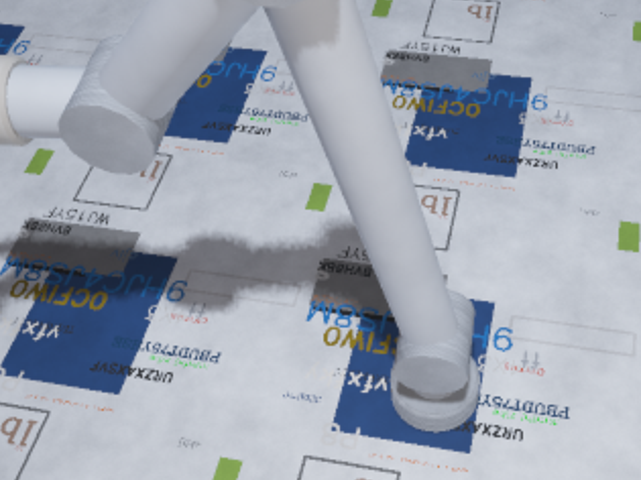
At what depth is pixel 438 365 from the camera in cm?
69.7

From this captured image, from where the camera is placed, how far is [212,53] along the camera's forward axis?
52.1cm

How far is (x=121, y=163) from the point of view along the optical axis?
0.606 m

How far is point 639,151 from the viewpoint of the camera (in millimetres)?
979

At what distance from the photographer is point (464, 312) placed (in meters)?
0.726

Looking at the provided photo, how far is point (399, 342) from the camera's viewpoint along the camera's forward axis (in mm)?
720

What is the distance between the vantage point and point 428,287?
0.643 meters

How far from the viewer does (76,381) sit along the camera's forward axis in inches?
34.24

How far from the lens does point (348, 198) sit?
0.575 m
